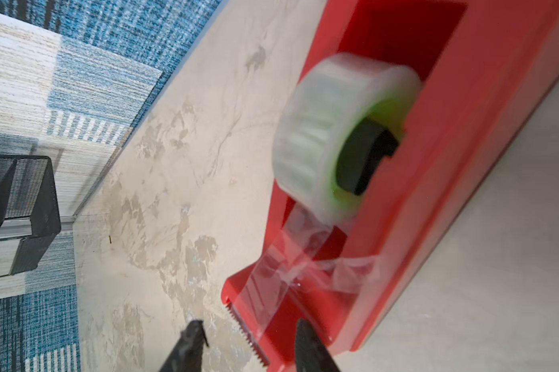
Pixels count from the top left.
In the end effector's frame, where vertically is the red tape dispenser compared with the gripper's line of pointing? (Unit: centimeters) up 6.8 centimetres
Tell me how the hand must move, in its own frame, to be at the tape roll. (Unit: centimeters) right 2.8 centimetres / up 7.6 centimetres / forward 1.4 centimetres
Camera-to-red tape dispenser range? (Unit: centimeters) 7.5 centimetres
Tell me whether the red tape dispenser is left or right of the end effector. right
